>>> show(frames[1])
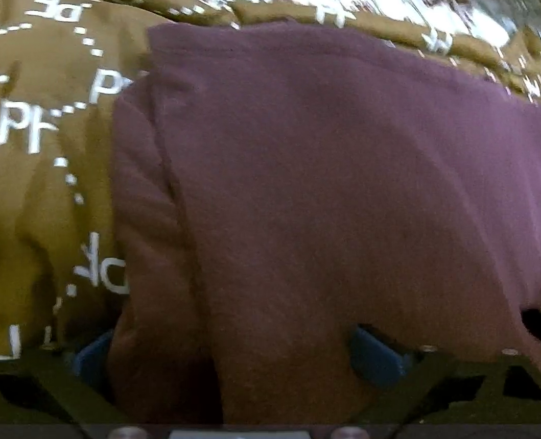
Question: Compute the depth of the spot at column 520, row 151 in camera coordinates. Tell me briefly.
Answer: About 0.273 m.

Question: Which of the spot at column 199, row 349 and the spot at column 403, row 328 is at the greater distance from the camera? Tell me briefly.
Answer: The farther one is the spot at column 403, row 328.

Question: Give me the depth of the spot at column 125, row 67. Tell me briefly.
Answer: About 0.210 m.

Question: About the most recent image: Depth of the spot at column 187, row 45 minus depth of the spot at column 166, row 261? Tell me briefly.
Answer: The spot at column 187, row 45 is farther by 0.047 m.

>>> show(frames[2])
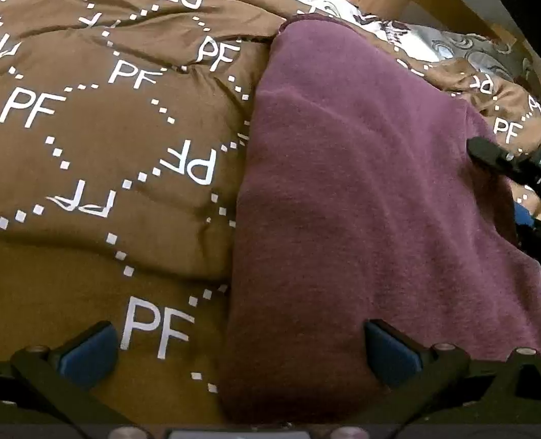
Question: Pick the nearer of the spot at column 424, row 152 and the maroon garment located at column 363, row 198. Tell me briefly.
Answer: The maroon garment located at column 363, row 198 is closest.

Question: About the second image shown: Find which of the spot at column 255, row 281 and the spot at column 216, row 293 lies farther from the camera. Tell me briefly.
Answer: Farther: the spot at column 216, row 293

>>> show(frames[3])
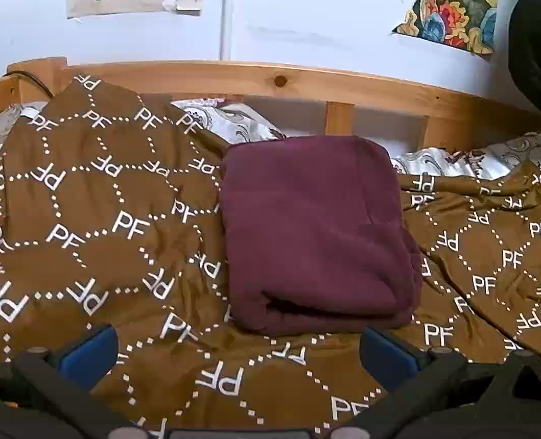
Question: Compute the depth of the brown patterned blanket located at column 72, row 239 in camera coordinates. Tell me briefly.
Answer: The depth is 0.326 m.

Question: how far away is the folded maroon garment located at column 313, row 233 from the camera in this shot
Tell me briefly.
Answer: About 0.370 m from the camera.

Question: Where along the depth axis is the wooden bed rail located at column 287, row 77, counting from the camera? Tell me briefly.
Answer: Close to 0.615 m.

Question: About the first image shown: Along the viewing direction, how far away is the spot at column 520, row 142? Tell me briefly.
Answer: 0.277 m or so.

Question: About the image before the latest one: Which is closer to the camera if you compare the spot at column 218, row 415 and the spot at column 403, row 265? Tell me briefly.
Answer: The spot at column 218, row 415 is closer to the camera.

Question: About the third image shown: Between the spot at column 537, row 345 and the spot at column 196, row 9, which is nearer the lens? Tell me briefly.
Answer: The spot at column 537, row 345 is nearer the lens.

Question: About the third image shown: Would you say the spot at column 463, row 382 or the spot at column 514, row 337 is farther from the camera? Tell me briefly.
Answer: The spot at column 514, row 337 is more distant.

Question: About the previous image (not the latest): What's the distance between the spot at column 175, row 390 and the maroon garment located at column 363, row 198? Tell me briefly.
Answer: 0.131 m

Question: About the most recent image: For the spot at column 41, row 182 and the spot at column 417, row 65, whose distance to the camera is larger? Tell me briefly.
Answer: The spot at column 417, row 65.

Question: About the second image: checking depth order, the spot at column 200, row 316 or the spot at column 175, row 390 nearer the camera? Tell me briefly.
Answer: The spot at column 175, row 390, it seems.

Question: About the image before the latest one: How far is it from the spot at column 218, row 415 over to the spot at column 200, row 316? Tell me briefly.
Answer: That's roughly 0.049 m.

